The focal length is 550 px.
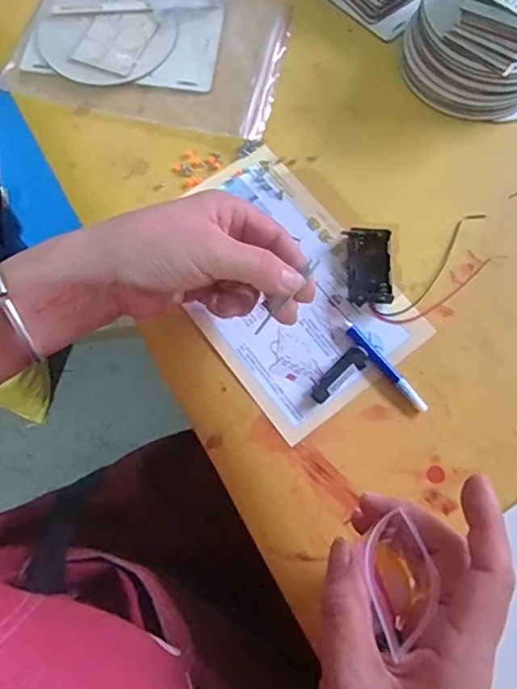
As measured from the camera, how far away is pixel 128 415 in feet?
3.816

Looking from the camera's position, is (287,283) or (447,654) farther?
(287,283)

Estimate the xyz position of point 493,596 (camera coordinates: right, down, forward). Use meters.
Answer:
(0.106, 0.114, 0.258)

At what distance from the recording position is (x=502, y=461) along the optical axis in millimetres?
390

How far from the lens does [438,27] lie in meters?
0.441

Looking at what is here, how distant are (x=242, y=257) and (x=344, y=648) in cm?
20.4

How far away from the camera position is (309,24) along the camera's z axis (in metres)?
0.492

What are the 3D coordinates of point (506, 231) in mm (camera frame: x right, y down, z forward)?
(194, -89, 435)

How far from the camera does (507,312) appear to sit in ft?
1.375

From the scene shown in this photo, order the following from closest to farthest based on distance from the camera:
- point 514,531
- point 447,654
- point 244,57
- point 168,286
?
1. point 447,654
2. point 168,286
3. point 514,531
4. point 244,57

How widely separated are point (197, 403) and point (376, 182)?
230 millimetres

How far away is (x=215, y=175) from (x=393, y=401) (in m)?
0.228

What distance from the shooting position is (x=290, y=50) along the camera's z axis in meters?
0.481

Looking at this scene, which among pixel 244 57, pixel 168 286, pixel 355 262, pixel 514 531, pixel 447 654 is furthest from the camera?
pixel 244 57

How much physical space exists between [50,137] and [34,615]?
37.1cm

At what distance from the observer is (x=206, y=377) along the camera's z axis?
1.312 ft

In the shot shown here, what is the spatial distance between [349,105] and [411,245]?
140 millimetres

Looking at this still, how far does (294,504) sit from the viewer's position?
0.377 m

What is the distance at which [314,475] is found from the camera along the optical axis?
0.382 m

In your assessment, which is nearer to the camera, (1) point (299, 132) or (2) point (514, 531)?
(2) point (514, 531)

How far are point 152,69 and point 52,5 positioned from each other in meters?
0.115

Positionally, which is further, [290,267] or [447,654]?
[290,267]

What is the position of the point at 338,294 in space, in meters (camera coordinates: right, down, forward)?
(0.061, -0.039, 0.419)
